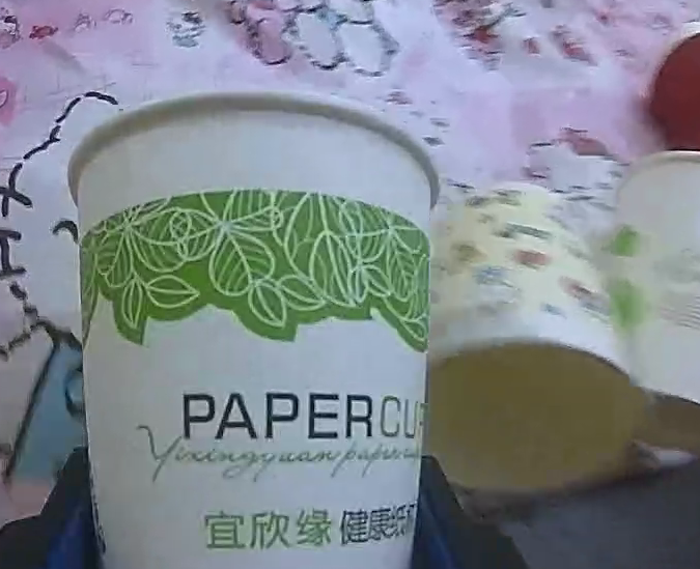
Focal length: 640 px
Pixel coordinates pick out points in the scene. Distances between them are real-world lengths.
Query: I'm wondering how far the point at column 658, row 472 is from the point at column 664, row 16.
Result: About 12.3 in apart.
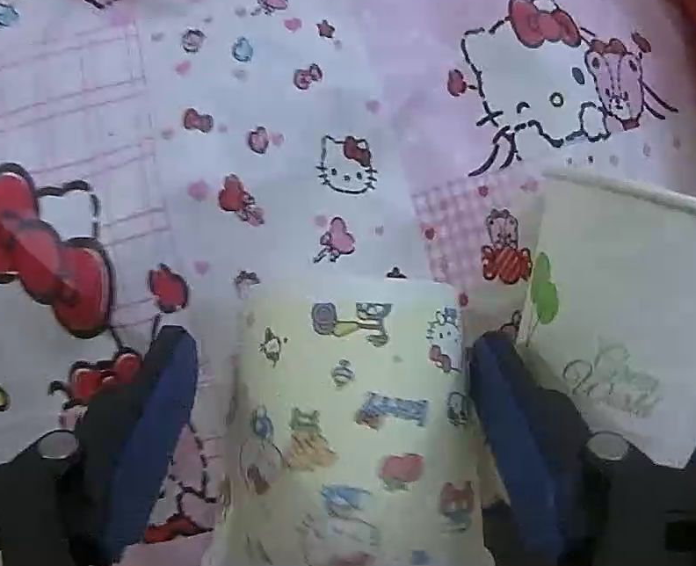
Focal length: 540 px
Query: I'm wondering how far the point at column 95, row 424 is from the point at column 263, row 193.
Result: About 3.4 in apart.
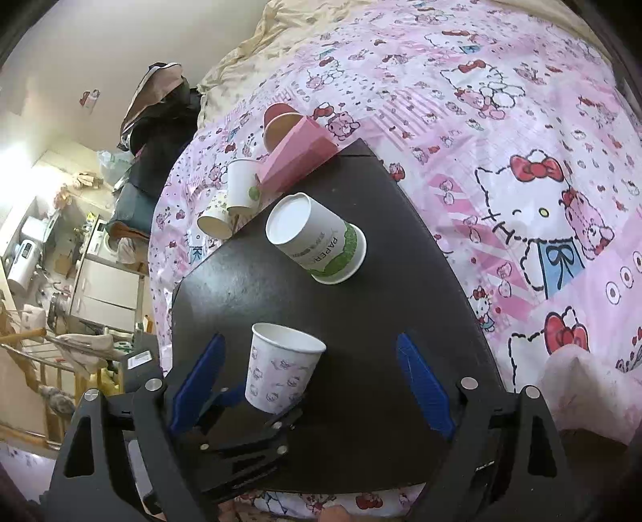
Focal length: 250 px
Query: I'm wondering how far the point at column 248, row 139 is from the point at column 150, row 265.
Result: About 17.4 in apart.
